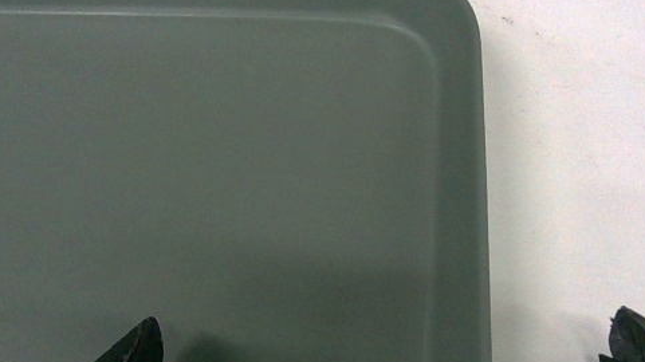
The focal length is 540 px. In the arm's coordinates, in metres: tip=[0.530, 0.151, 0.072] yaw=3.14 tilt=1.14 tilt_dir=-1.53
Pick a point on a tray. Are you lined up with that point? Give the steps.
Tray: at (227, 145)
Where the gripper would land, going straight down: (378, 336)
Gap right in the picture ~ -0.036 m
Gap up in the picture ~ 0.050 m
Picture right, in the arm's axes = (cos(yaw), sin(yaw)) = (cos(3.14), sin(3.14)) = (-1.000, 0.002)
Picture up, in the arm's axes = (-sin(yaw), cos(yaw)) = (-0.002, -1.000)
Move = gap right * picture right + gap up * picture up = -0.036 * (-1.000, 0.002) + 0.050 * (-0.002, -1.000) = (0.036, -0.050) m
Goal = tip + move = (0.530, 0.151) + (0.036, -0.050) = (0.566, 0.101) m
Distance to move = sqrt(0.036**2 + (-0.050)**2) = 0.062 m
Lined up (within 0.02 m)? 0.062 >= 0.02, so no
